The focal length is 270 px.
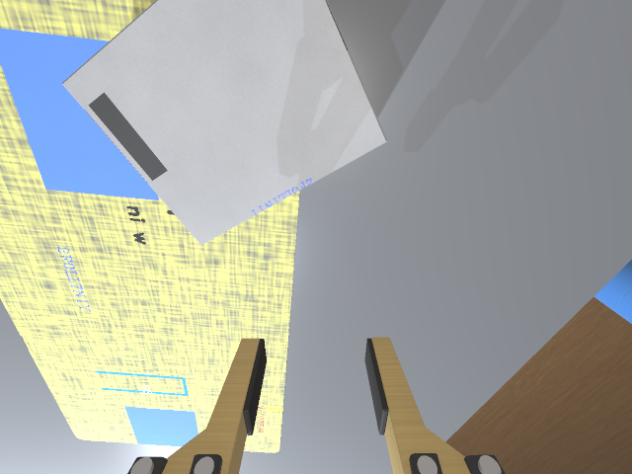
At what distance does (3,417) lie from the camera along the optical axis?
31.0 centimetres

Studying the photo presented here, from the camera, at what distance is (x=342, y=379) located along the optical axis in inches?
10.73

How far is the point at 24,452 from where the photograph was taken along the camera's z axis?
34.5 cm

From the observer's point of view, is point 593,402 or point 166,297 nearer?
point 166,297

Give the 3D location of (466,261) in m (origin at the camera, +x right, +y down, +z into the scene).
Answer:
(0.116, 0.019, 0.208)

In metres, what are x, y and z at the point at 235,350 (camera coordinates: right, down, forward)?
(-0.076, 0.107, 0.255)

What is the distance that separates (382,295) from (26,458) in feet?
1.677

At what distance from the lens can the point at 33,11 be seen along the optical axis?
14.2 cm

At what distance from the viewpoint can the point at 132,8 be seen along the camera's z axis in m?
0.140

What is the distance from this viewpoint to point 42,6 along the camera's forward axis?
0.141 metres

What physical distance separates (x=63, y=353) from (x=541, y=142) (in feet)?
1.407

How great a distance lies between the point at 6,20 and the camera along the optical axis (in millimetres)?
143

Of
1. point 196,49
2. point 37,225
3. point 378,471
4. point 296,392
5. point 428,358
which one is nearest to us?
point 196,49

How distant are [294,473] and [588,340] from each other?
6.209 ft

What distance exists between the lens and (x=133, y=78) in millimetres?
113

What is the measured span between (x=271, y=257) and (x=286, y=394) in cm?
16.9

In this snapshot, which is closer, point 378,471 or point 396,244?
point 396,244
